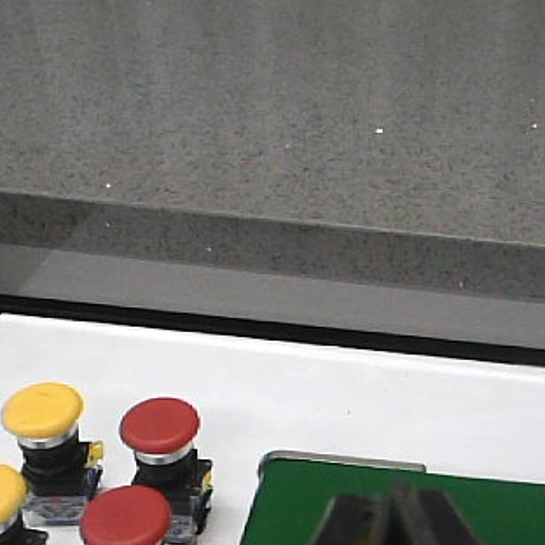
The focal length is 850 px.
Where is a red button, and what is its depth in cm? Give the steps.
Location: (128, 517)
Edge pixels: (81, 521), (170, 521)
Size in pixels = 170 - 81 = 89 px
Physical size ≈ 3.7 cm
Depth = focal length · physical size / size in pixels = 850 · 3.7 / 89 = 35.3 cm
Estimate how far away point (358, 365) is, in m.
0.580
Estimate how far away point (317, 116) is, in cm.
67.6
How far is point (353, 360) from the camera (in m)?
0.584
